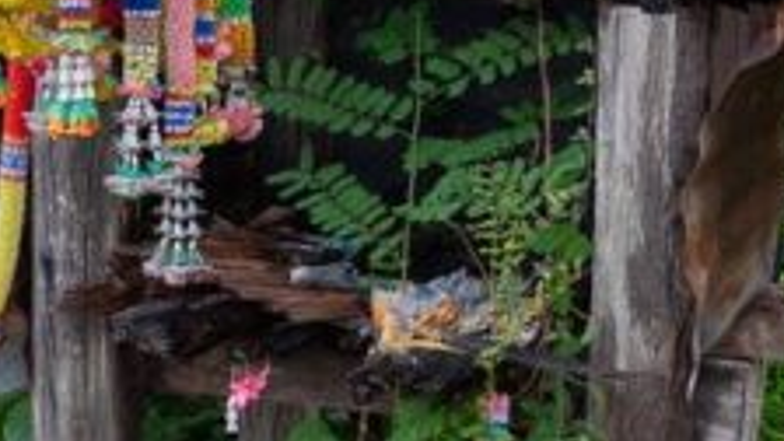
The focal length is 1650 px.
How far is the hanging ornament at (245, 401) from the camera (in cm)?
305.3
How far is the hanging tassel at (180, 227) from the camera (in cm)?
278.3
